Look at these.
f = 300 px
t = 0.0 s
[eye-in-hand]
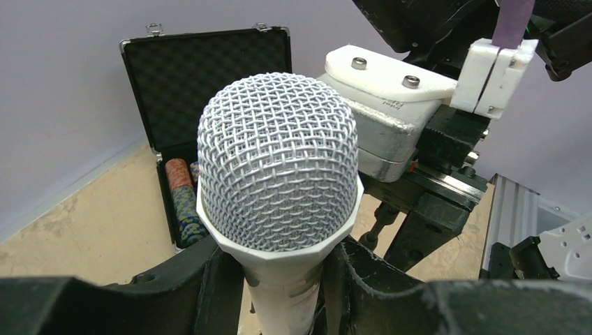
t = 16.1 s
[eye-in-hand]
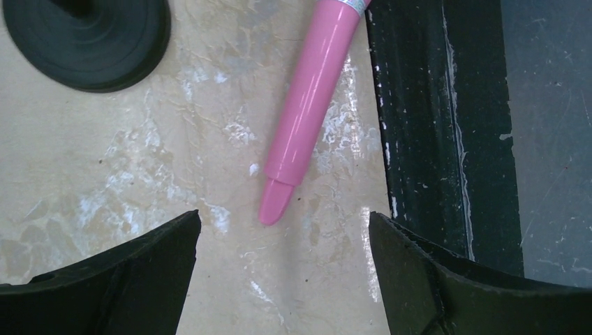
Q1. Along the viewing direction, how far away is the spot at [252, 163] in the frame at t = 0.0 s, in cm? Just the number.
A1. 6.6

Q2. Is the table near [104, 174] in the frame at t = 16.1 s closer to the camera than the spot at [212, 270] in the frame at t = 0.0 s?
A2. Nope.

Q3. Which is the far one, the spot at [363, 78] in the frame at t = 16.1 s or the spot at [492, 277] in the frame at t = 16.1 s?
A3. spot at [363, 78] in the frame at t = 16.1 s

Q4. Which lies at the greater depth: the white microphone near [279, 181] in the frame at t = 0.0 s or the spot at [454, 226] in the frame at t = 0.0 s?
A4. spot at [454, 226] in the frame at t = 0.0 s

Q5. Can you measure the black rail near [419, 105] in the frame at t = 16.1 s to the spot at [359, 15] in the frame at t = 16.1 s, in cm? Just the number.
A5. 8.8

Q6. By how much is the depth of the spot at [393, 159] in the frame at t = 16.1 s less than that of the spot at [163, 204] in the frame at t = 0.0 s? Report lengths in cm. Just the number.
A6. 30.1

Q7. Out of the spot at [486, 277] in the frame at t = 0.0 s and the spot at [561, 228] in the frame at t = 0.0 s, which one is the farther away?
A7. spot at [486, 277] in the frame at t = 0.0 s

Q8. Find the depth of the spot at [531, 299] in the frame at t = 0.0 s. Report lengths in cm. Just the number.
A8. 3.0

